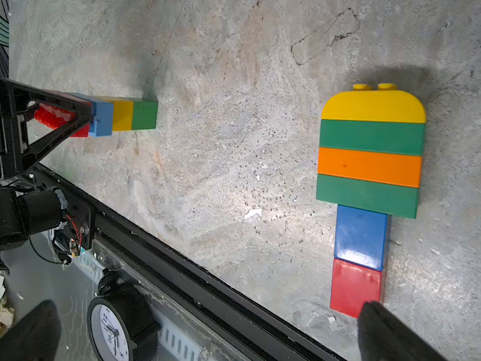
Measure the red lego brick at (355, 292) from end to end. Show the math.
True size ≈ 3.7 cm
Opposite edges: (354, 317), (358, 265)
Apparent size = sqrt((358 - 354)^2 + (317 - 265)^2) = 52 px
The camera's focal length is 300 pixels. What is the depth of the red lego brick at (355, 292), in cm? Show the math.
Distance from the camera = focal length * true size / apparent size = 300 * 3.7 / 52 = 21.3 cm
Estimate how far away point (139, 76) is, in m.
0.390
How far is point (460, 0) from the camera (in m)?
0.195
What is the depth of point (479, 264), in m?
0.199
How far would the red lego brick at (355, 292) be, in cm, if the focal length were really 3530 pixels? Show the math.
Distance from the camera = focal length * true size / apparent size = 3530 * 3.7 / 52 = 251.2 cm
